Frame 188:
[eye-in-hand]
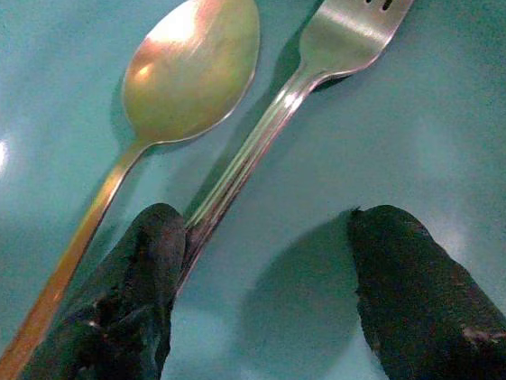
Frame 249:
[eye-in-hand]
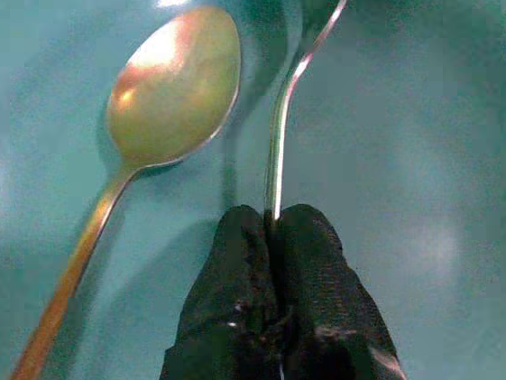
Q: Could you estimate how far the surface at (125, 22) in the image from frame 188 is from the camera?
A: 11.2 cm from the camera.
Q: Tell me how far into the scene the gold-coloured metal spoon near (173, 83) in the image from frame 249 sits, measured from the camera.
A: It's about 11.5 cm away.
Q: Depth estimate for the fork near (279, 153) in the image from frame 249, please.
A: Its depth is about 10.2 cm.
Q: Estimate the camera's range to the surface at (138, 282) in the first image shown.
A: It's 6.8 cm away.
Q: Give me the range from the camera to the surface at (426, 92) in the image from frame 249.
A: It's about 10.8 cm away.
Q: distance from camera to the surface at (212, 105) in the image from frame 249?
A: Looks like 11.3 cm.
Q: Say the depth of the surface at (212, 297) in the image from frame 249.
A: Looks like 6.5 cm.
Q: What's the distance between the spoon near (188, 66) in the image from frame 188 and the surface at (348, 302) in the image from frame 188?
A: Roughly 8.1 cm in a straight line.
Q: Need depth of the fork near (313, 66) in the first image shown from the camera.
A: The fork near (313, 66) in the first image shown sits about 10.3 cm away.
